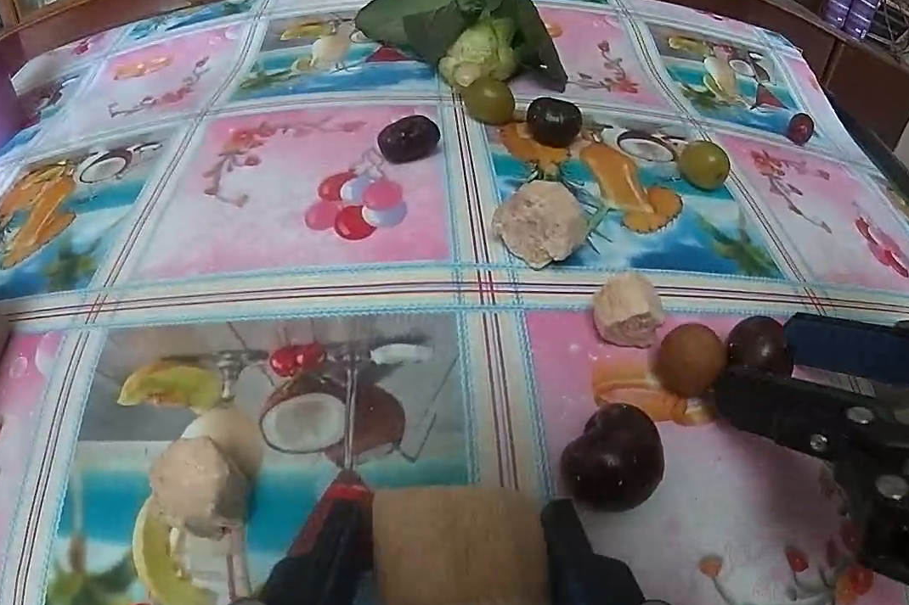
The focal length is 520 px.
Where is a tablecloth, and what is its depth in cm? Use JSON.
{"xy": [288, 220], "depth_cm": 19.1}
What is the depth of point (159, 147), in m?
0.229
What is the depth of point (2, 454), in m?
0.129
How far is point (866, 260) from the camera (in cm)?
20.6
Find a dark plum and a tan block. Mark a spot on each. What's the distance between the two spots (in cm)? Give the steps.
Dark plum: pixel (612, 457), depth: about 12.0 cm
Tan block: pixel (462, 555), depth: about 9.5 cm
Offset across the image: about 3.9 cm
Depth offset = 12.0 - 9.5 = 2.5 cm
Straight-line distance = sqrt(offset across the image^2 + depth offset^2) = sqrt(3.9^2 + 2.5^2) = 4.6 cm
